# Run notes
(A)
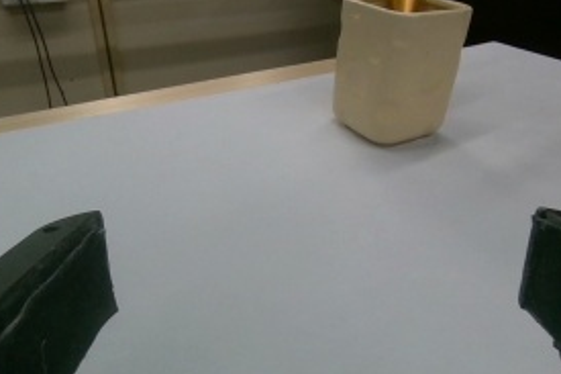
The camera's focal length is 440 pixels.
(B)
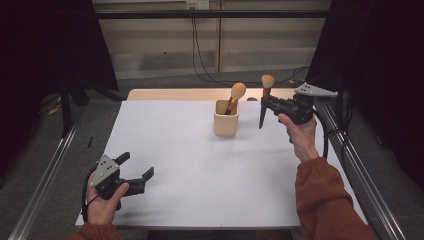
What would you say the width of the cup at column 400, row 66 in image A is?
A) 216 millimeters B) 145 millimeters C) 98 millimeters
C
